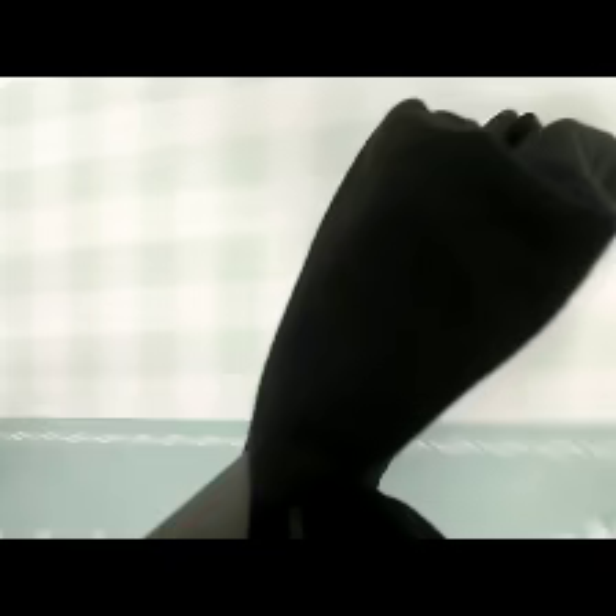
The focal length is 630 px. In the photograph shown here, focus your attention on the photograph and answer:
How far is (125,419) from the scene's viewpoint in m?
0.59

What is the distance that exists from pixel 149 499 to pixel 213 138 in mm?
327

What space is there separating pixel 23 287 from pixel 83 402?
0.12m

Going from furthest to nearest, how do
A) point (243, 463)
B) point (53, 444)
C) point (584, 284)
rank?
point (53, 444) > point (584, 284) > point (243, 463)

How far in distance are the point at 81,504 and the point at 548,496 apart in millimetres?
417

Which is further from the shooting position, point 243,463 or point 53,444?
point 53,444

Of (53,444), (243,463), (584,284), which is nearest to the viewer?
(243,463)

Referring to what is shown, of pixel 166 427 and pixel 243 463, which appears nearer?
pixel 243 463

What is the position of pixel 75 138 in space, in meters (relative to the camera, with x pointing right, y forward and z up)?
(-0.173, 0.571, 0.184)

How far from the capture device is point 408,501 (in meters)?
0.50

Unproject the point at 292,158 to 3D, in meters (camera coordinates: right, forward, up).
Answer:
(0.020, 0.499, 0.146)

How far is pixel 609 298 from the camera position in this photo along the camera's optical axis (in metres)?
0.43

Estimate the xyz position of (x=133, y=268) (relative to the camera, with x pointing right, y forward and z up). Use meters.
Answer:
(-0.120, 0.563, 0.066)

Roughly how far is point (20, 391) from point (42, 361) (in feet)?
0.14

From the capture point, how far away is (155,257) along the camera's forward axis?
1.816 feet

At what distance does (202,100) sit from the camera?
0.52 m

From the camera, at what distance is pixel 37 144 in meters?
0.59

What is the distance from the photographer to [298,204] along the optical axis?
50.2 centimetres

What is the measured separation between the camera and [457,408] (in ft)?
1.57

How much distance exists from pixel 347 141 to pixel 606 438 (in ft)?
0.94

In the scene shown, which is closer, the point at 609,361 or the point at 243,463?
the point at 243,463

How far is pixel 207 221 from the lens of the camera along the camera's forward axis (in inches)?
20.95

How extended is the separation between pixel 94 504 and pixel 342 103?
425 mm
